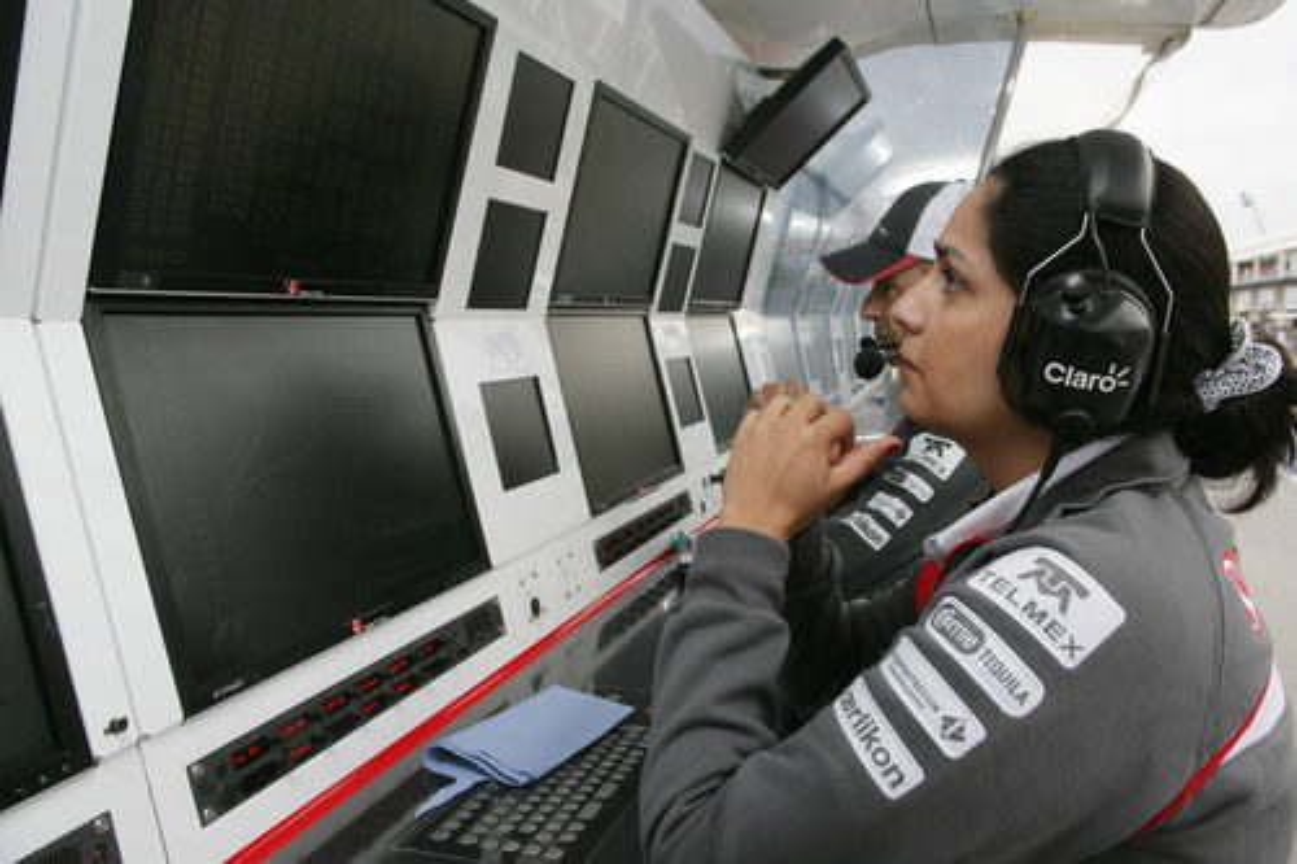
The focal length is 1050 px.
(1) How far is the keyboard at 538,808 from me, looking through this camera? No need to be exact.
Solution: 87 cm
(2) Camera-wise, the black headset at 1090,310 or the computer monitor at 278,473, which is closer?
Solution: The black headset
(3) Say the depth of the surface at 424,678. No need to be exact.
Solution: 106 cm
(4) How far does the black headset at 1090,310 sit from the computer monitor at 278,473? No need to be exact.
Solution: 71 cm
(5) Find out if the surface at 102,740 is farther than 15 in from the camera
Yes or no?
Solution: Yes
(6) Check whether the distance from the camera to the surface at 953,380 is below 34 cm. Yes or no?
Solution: No
